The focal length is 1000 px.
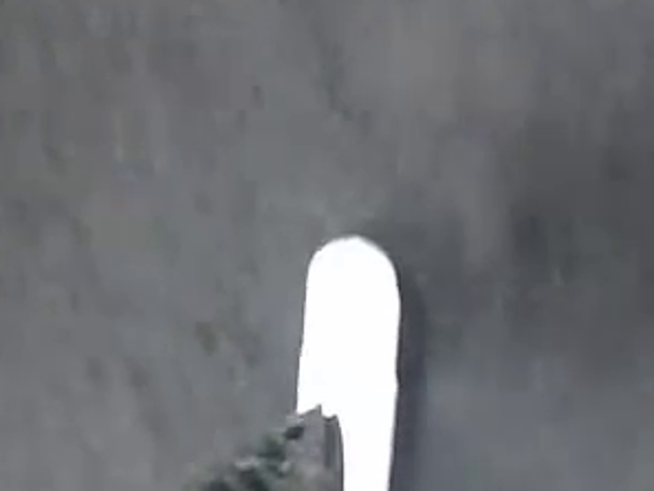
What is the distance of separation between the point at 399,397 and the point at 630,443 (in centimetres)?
3.7

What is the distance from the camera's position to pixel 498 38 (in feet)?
0.437

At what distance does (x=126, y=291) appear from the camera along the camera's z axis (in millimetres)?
154

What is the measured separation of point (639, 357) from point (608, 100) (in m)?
0.040

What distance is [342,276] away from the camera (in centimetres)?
14.4

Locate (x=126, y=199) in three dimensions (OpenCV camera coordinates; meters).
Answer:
(-0.029, -0.007, 0.149)

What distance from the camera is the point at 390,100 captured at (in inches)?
5.45

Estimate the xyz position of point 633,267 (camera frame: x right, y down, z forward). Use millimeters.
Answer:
(44, 3, 141)

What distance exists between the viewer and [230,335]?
6.05 inches

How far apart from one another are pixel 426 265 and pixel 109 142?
48 mm

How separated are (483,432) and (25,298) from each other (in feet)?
0.241

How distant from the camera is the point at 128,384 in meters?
0.159

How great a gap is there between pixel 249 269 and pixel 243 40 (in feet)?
0.109

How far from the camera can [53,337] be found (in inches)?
6.23

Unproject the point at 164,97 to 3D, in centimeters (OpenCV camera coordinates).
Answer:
(-2.2, -2.0, 14.3)

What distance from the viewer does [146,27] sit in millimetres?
140

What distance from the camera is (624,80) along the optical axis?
0.133 m
